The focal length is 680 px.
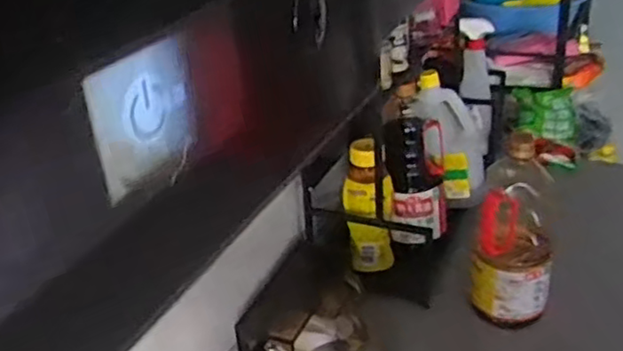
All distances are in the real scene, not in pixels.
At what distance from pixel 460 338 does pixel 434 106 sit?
647mm

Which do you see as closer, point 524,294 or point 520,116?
point 524,294

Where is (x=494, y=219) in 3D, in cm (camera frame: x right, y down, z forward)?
(25.9, 6.3, 95.8)

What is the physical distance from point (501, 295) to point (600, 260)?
0.518 m

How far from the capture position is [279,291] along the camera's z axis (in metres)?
1.029

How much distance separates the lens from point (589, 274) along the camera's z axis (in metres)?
1.388

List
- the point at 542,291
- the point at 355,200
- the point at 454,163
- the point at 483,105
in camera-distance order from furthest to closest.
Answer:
the point at 483,105 > the point at 454,163 > the point at 355,200 > the point at 542,291

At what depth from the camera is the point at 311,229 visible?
1.056 meters

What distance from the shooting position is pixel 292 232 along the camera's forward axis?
3.409 ft

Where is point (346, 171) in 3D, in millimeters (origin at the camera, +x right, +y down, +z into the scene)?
(56, -6, 1075)

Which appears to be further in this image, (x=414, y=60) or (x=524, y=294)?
(x=414, y=60)

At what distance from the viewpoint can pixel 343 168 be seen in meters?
1.073

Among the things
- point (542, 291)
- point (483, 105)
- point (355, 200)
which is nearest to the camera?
point (542, 291)

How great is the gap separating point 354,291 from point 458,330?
24.47 inches

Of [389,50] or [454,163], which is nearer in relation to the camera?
[389,50]

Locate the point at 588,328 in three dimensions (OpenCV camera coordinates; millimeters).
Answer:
(590, 325, 1438)

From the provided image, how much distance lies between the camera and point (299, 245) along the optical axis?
104.7cm

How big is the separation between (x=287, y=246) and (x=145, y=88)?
0.922 meters

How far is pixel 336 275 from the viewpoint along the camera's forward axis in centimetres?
105.1

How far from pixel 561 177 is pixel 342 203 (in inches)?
23.12

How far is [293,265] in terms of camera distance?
1.040 m

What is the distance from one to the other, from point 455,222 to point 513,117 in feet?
1.130

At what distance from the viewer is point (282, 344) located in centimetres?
89.5
